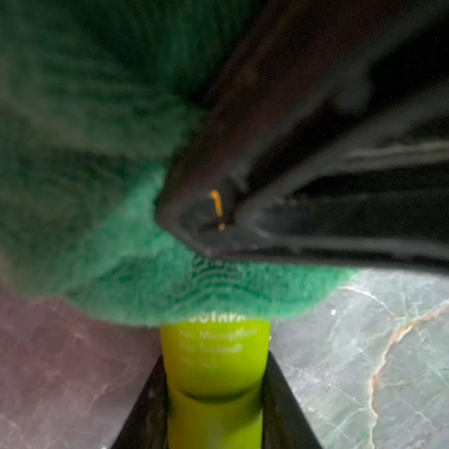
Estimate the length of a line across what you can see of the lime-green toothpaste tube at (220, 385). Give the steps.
Actual span ≈ 2.5 cm
Edge pixels: (168, 385), (261, 385)
Span in the image = 261 - 168 = 93 px
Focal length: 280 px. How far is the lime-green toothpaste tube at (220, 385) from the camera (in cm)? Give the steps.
Depth = focal length · actual span / span in the image = 280 · 2.5 / 93 = 7.5 cm
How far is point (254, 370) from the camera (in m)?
0.07
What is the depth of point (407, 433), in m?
0.11
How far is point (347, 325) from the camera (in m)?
0.10
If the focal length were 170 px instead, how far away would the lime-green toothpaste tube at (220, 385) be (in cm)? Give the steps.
Depth = focal length · actual span / span in the image = 170 · 2.5 / 93 = 4.6 cm
